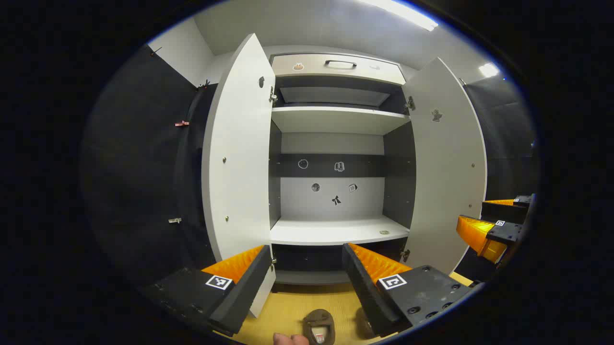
Q: distance camera point (244, 240)
No need to be exact.
A: ~10 inches
Q: What is the depth value of point (234, 213)? No need to be exact.
A: ~9 inches
Q: Of the two, point (246, 69) and point (299, 70), which one is farther back?
A: Point (299, 70)
